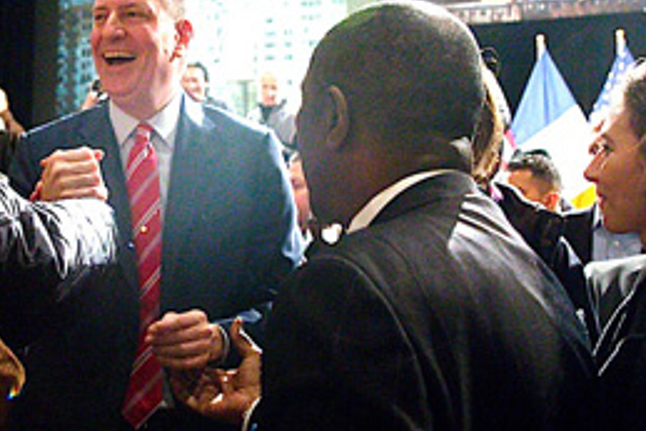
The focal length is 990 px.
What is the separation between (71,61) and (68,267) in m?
6.53

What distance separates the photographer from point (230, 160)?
7.04 feet

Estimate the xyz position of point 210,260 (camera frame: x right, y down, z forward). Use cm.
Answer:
(-23, 9, 207)

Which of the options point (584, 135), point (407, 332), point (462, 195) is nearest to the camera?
point (407, 332)

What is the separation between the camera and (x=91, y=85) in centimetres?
663

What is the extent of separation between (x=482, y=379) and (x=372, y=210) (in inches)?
9.8

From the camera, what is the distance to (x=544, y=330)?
1.19m

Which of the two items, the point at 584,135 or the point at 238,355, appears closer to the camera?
the point at 238,355

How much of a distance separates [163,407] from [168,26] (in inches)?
34.0

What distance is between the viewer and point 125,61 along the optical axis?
2.17 meters

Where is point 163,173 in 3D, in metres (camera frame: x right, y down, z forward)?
(-0.35, -0.09, 2.15)

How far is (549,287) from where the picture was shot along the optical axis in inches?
49.7

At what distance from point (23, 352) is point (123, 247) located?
0.30m

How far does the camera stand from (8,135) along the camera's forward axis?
6.42 metres

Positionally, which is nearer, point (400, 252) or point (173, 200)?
point (400, 252)

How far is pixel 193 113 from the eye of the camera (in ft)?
7.20

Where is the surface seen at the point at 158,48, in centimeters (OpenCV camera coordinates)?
(-37, -38, 220)

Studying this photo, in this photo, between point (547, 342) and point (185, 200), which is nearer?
point (547, 342)

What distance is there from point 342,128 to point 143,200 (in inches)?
37.3

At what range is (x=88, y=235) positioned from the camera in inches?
53.7

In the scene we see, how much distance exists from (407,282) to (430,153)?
247mm

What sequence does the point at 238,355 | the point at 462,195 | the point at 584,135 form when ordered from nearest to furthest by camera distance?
the point at 462,195
the point at 238,355
the point at 584,135

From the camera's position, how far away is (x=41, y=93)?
24.8 feet
